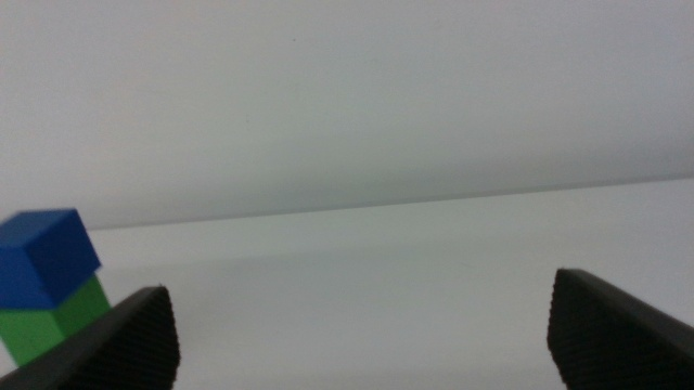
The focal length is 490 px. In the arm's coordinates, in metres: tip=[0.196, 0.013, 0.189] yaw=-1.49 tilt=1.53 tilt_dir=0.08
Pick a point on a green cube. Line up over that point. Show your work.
Green cube: pixel (54, 319)
Where the gripper would land: below the picture
Offset right in the picture ~ -0.214 m
Offset up in the picture ~ 0.171 m
Picture right, in the arm's axes = (cos(yaw), sin(yaw)) = (cos(-1.49), sin(-1.49)) = (0.081, -0.997)
Picture up, in the arm's axes = (-sin(yaw), cos(yaw)) = (0.997, 0.081)
Move = offset right * picture right + offset up * picture up = -0.214 * (0.081, -0.997) + 0.171 * (0.997, 0.081) = (0.153, 0.227) m
Goal = tip + move = (0.196, 0.013) + (0.153, 0.227) = (0.349, 0.240) m
Length of the move = sqrt(0.153**2 + 0.227**2) = 0.274 m
Already lined up (within 0.02 m)? 0.274 >= 0.02, so no
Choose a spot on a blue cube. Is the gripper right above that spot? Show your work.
Blue cube: pixel (43, 258)
Where the gripper would land: below the picture
Offset right in the picture ~ -0.211 m
Offset up in the picture ~ 0.180 m
Picture right, in the arm's axes = (cos(yaw), sin(yaw)) = (cos(-1.49), sin(-1.49)) = (0.081, -0.997)
Picture up, in the arm's axes = (-sin(yaw), cos(yaw)) = (0.997, 0.081)
Move = offset right * picture right + offset up * picture up = -0.211 * (0.081, -0.997) + 0.180 * (0.997, 0.081) = (0.162, 0.225) m
Goal = tip + move = (0.196, 0.013) + (0.162, 0.225) = (0.358, 0.238) m
Length of the move = sqrt(0.162**2 + 0.225**2) = 0.277 m
Lined up (within 0.02 m)? 0.277 >= 0.02, so no
